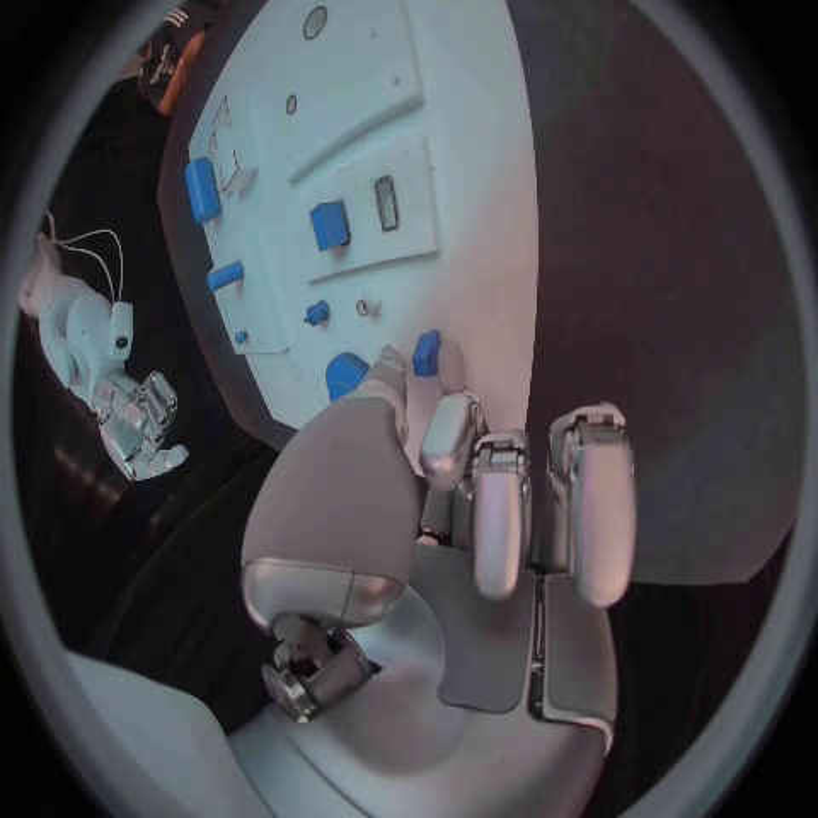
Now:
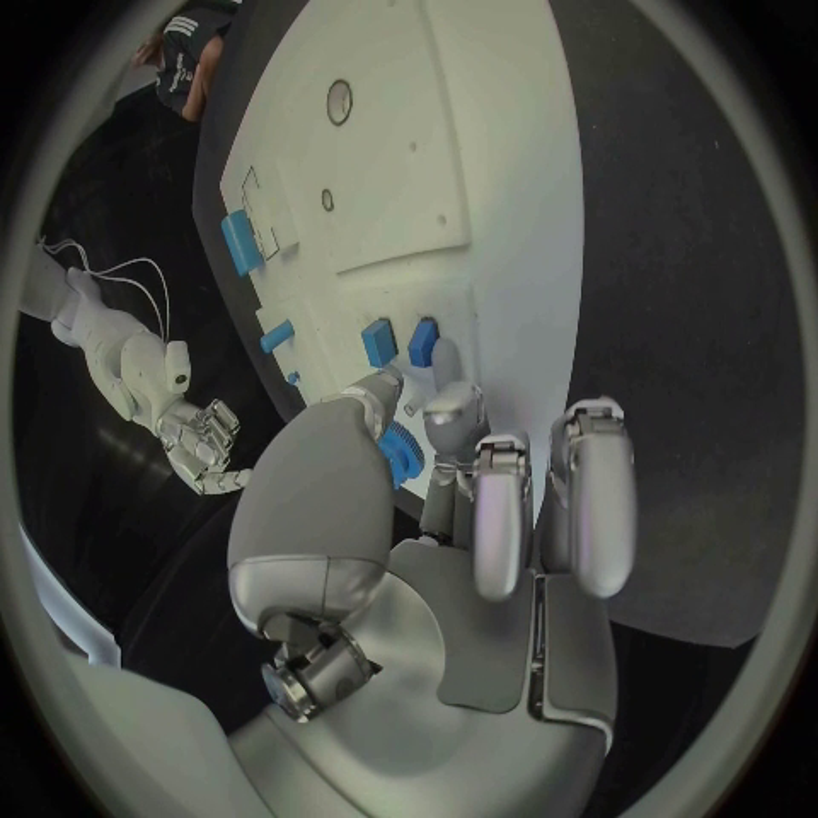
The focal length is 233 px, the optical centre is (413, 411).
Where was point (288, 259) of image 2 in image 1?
[246, 194]
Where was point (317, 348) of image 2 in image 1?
[267, 287]
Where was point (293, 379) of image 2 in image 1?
[241, 339]
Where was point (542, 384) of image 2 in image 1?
[514, 226]
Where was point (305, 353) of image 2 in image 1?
[255, 301]
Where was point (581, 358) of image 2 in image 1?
[550, 187]
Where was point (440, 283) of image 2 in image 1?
[396, 142]
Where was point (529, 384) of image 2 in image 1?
[498, 231]
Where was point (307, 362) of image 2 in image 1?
[256, 312]
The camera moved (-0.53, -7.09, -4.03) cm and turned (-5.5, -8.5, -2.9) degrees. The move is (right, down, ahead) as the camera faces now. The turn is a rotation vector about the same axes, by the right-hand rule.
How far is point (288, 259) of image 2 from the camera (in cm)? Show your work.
In image 1: (246, 194)
Lens distortion: too large to triangulate
Depth by eye ~ 19.5 cm
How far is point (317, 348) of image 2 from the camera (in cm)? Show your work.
In image 1: (267, 287)
Lens distortion: too large to triangulate
Depth by eye ~ 24.7 cm
